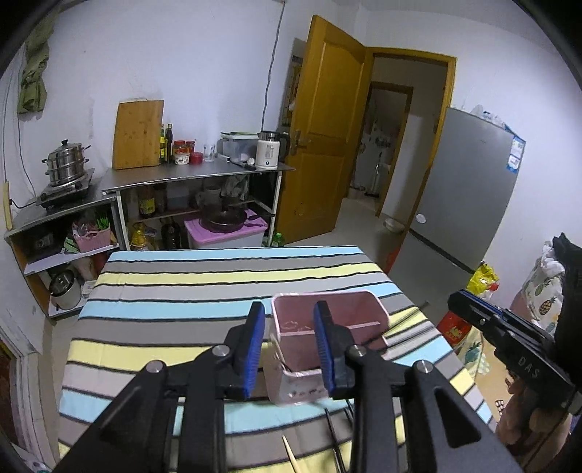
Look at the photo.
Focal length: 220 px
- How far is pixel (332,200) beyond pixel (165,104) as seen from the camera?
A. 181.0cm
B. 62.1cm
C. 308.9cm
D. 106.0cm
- D
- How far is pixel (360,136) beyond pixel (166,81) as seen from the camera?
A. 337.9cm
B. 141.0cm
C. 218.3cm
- C
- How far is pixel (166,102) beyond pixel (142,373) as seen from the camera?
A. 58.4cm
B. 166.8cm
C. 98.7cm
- C
